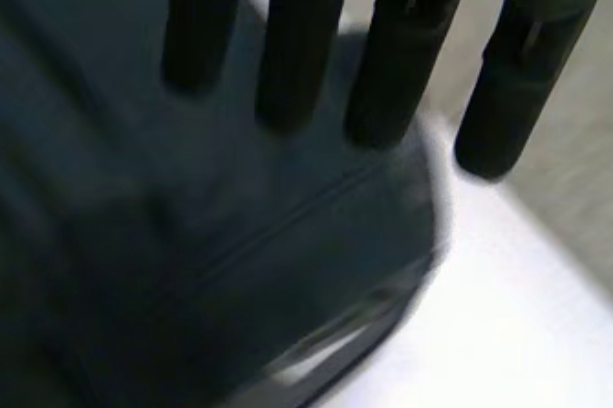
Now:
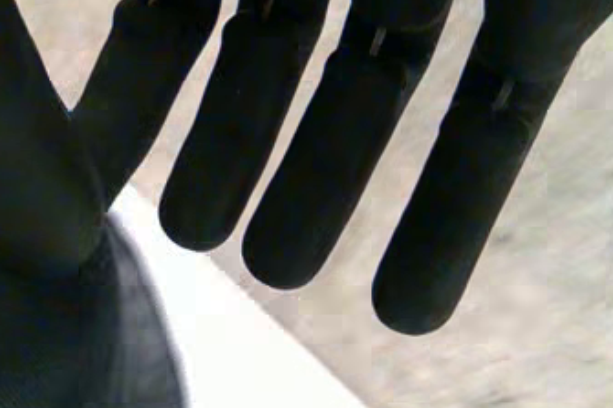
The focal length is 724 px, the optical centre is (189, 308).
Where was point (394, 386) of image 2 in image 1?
[586, 217]
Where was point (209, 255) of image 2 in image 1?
hidden
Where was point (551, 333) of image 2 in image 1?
out of view
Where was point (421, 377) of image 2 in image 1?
out of view
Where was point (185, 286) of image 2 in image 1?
hidden
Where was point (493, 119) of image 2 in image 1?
moved
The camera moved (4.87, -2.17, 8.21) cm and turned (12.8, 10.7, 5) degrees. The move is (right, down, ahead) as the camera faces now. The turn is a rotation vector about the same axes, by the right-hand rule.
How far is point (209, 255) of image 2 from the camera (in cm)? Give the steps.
In image 1: hidden, so can't triangulate
Estimated depth ≈ 65.2 cm
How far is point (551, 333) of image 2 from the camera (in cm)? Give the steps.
In image 1: out of view, so can't triangulate
Estimated depth ≈ 51.1 cm
